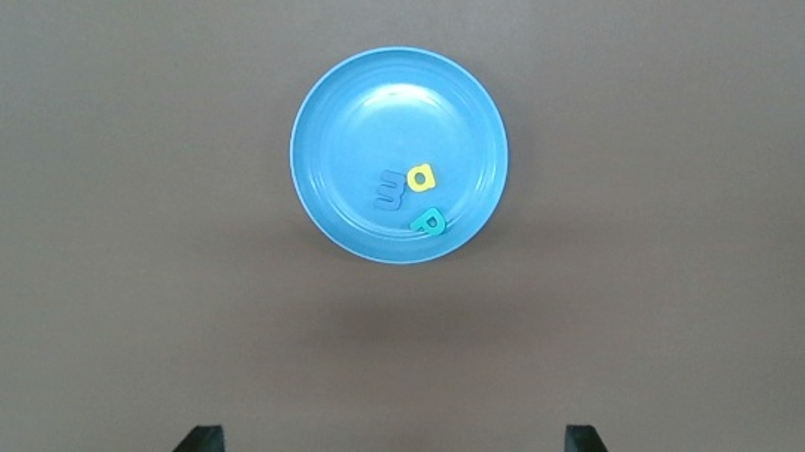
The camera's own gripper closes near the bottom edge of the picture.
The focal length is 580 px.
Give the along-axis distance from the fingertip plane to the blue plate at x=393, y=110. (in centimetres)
~38 centimetres
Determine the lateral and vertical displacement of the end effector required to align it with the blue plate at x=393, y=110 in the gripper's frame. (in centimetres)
left 3 centimetres / up 13 centimetres
